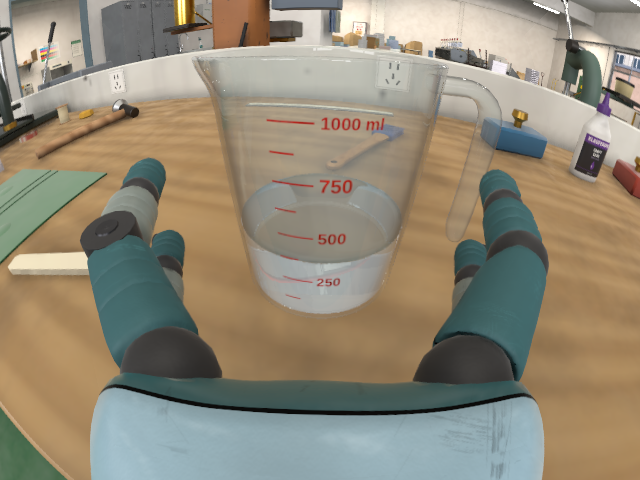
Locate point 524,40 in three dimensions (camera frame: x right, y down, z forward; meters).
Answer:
(10.328, -10.075, 10.506)

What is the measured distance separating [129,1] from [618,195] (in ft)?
16.15

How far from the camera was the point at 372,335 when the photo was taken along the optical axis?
0.17 m

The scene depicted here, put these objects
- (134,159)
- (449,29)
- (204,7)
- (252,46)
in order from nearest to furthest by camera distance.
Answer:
(134,159), (252,46), (204,7), (449,29)

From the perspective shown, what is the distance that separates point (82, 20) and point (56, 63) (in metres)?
3.83

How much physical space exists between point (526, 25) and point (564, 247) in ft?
57.96

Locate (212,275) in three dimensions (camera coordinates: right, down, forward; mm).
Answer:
(-78, 26, 210)

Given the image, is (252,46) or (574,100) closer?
(574,100)

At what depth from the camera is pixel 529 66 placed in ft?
36.83

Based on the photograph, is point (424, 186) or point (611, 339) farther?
point (424, 186)

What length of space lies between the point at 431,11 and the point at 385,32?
8.700 feet

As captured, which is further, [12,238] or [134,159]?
[134,159]

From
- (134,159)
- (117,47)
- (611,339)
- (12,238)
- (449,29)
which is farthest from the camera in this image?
(449,29)

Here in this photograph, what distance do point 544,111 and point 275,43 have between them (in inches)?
127.60

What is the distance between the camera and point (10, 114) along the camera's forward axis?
1.890ft

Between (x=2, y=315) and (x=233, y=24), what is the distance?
0.84m

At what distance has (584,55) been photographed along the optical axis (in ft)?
1.72

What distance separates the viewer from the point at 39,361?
0.13 metres

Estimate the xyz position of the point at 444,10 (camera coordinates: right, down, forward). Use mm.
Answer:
(6079, -11206, 10967)

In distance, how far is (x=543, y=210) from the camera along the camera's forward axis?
0.999 feet

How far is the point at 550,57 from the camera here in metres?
10.47

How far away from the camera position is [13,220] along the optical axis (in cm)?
25.6

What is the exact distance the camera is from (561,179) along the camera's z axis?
39.4 centimetres
